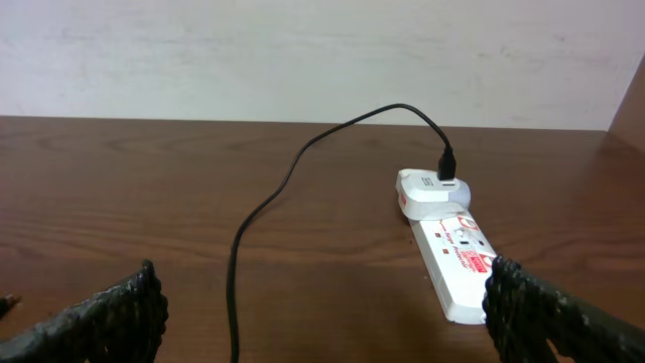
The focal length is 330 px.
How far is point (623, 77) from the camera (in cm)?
57.1
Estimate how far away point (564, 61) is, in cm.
55.8
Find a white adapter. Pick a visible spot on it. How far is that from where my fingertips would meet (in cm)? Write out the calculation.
Where the fingertips would meet: at (318, 300), depth ≈ 9.5 cm
White adapter: at (458, 252), depth ≈ 30.2 cm
Forward = object depth − fingertip depth = 30.2 − 9.5 = 20.7 cm
Right of the fingertips ≈ 12.9 cm
Down from the fingertips ≈ 3.2 cm
Total distance = √(forward² + right² + down²) = √(20.7² + 12.9² + 3.2²) = 24.6 cm
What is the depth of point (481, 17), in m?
0.523
